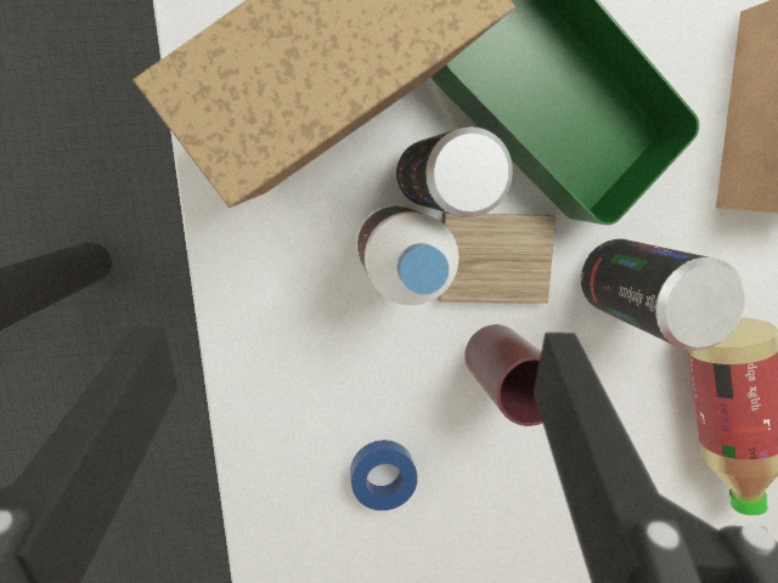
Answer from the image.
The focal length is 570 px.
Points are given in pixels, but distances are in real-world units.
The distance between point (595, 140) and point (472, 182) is 20 centimetres.
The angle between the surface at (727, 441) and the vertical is 36 degrees.
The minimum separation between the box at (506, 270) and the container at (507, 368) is 2 centimetres.
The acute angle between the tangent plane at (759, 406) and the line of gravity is 80 degrees.
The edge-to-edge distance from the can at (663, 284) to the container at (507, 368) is 7 centimetres.
